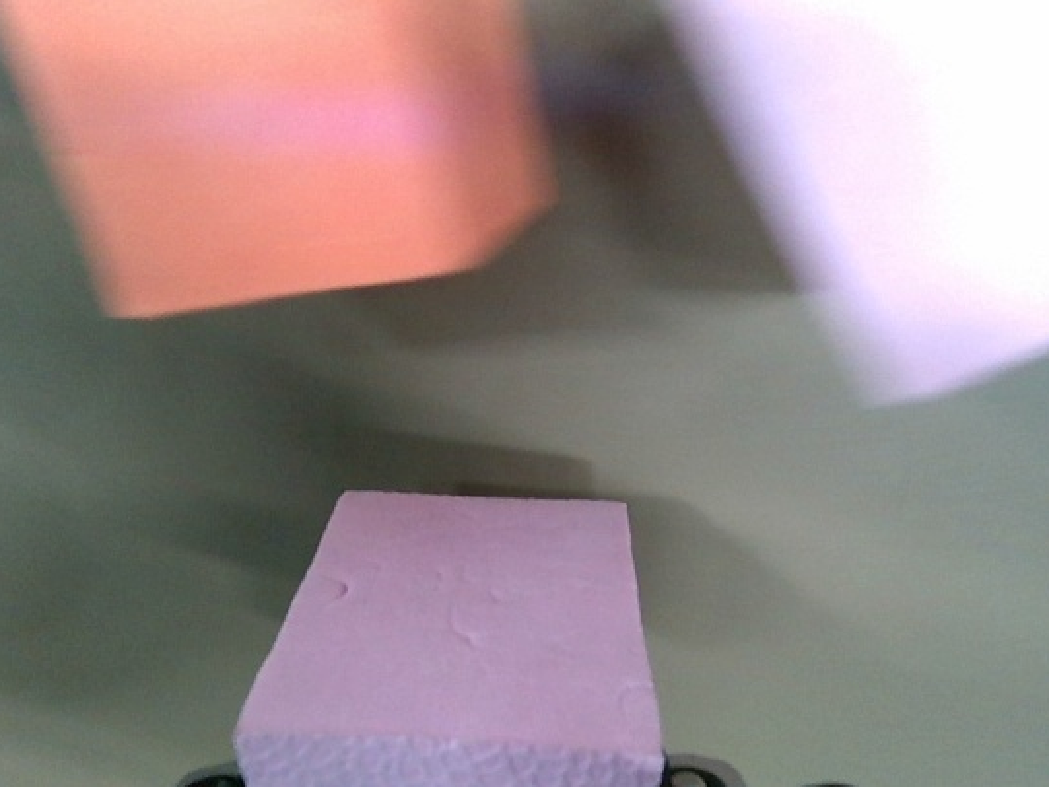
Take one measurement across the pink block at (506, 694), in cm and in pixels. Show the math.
True span ≈ 6.2 cm
Edge pixels: (249, 696), (653, 693)
Apparent span = √((653 - 249)² + (696 - 693)²) = 404 px
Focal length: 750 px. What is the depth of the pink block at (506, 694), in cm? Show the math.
Depth = focal length × true span / apparent span = 750 × 6.2 / 404 = 11.5 cm
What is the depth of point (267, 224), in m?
0.106
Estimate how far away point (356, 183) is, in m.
0.101
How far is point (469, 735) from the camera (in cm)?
10.9
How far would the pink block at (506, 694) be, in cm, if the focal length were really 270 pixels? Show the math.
Depth = focal length × true span / apparent span = 270 × 6.2 / 404 = 4.1 cm
